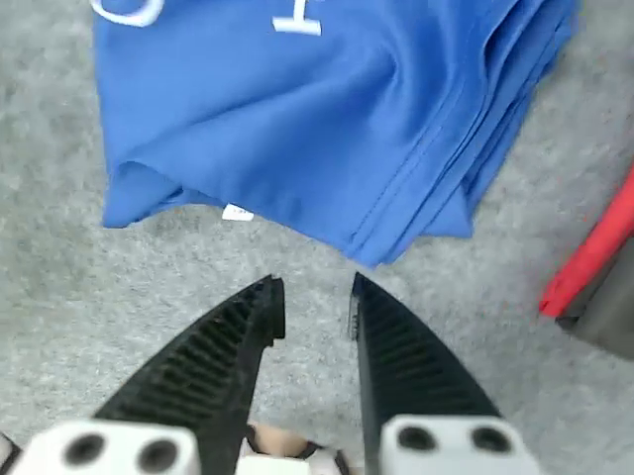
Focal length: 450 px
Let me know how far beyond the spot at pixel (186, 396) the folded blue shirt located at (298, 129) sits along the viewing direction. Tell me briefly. That's about 10cm.
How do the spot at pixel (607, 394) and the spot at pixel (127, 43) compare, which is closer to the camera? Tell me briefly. Looks like the spot at pixel (127, 43).
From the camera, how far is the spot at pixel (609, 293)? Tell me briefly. It's roughly 21cm from the lens.
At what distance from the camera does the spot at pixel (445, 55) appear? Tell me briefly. I'd estimate 18cm.
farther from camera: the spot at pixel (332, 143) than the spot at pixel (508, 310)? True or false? False
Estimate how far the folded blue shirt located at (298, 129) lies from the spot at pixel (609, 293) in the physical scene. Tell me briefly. ~16cm
